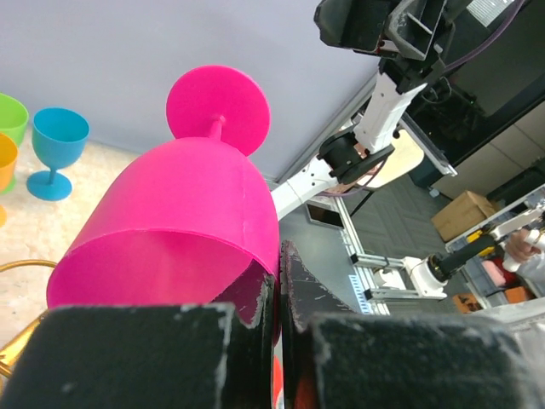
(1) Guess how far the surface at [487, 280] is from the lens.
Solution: Maybe 3.077m.
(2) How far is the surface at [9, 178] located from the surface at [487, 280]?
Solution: About 3.584m.
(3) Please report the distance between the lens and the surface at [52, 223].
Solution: Approximately 0.614m.
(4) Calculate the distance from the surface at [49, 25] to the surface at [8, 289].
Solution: They're about 0.476m apart.
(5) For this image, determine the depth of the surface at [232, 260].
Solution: It's about 0.161m away.
